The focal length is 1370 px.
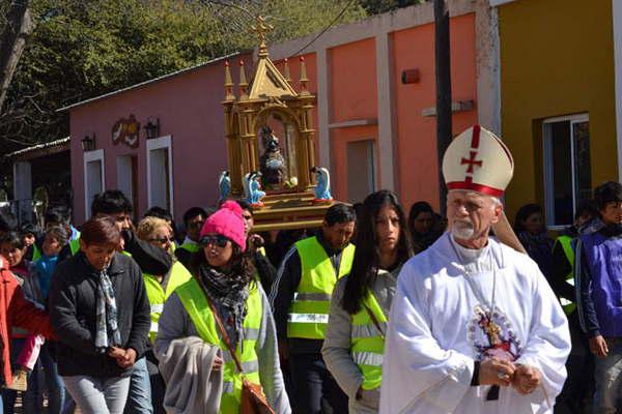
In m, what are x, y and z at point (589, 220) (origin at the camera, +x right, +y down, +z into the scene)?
(2.14, 0.11, 10.49)

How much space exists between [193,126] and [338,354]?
16.4m

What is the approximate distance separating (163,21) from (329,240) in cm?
2391

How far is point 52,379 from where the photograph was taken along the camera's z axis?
11633 millimetres

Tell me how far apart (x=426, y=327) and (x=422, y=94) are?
40.2ft

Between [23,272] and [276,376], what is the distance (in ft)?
16.3

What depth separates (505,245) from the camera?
5.71 metres

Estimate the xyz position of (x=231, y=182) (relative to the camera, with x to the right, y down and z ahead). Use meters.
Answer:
(-0.83, -0.26, 14.39)

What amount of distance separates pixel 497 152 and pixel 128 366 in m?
3.45

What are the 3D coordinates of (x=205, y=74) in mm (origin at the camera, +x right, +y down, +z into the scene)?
(-1743, -2206, 22641)

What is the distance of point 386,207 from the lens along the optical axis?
7.06 m

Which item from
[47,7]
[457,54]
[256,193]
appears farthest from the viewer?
[47,7]

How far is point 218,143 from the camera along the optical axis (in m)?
22.1

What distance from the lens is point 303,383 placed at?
872 cm

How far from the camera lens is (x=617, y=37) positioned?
14.1 metres

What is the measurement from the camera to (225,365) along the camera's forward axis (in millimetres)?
7023

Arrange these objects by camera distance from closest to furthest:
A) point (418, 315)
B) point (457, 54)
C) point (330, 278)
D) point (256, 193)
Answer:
point (418, 315)
point (330, 278)
point (256, 193)
point (457, 54)

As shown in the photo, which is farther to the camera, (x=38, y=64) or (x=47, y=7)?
(x=38, y=64)

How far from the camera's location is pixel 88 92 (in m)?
32.5

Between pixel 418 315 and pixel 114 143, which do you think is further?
pixel 114 143

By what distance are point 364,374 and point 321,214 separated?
21.2 feet

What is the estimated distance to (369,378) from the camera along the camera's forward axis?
6.95 meters
